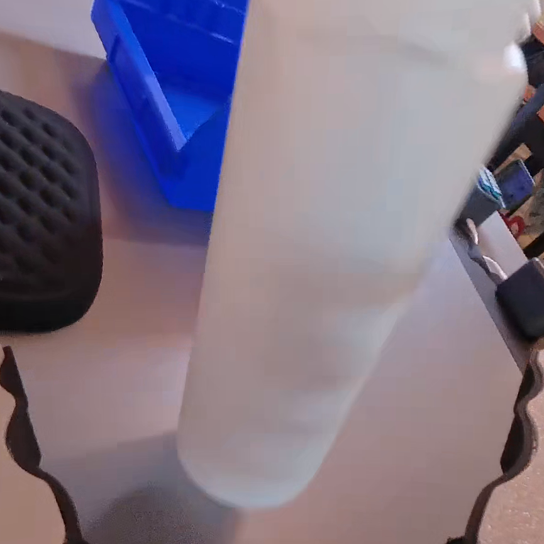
Input: Depth reading at the spot at (515, 165)?
Output: 72.7 cm.
Input: Estimate how far from the lens the spot at (529, 231) is.
Output: 282.3 cm.
Input: Measure how far the spot at (185, 487) and the spot at (515, 165) are from each other.
Output: 66.0 cm.
Input: Find which of the spot at (288, 107) and the spot at (490, 294) lies farther from the camera.
Output: The spot at (490, 294).
